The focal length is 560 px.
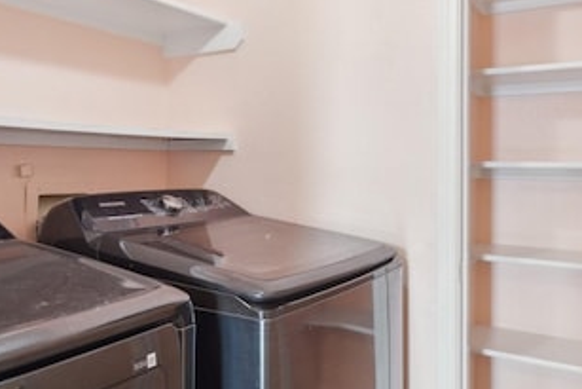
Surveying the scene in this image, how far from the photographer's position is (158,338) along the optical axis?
37.4 inches

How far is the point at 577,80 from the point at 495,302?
33.9 inches

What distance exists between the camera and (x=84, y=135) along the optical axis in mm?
1753

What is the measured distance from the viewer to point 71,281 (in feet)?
3.30

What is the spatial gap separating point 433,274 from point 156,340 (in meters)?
0.99

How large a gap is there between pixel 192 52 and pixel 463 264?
1225 millimetres

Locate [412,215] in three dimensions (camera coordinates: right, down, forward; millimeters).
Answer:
(357, 60, 1731)

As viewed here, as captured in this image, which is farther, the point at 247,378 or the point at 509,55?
the point at 509,55

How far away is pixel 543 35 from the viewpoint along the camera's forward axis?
213 centimetres

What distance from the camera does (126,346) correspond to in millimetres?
886

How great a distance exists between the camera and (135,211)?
158 cm

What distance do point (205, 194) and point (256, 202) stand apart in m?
0.19

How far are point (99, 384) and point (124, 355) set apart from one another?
6 centimetres

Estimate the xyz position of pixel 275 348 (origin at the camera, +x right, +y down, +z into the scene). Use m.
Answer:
(-0.04, 0.31, 1.17)

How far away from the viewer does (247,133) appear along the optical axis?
201cm

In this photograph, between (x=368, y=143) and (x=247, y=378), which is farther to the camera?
(x=368, y=143)

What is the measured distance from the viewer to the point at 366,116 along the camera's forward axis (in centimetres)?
179

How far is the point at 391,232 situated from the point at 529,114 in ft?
2.65

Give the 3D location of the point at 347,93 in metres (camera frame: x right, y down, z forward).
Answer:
(0.18, -0.33, 1.82)

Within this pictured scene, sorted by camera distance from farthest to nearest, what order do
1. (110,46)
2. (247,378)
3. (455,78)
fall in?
(110,46) > (455,78) > (247,378)

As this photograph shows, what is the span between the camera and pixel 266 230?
1709mm

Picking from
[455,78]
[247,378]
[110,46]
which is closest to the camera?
[247,378]

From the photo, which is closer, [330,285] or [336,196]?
[330,285]
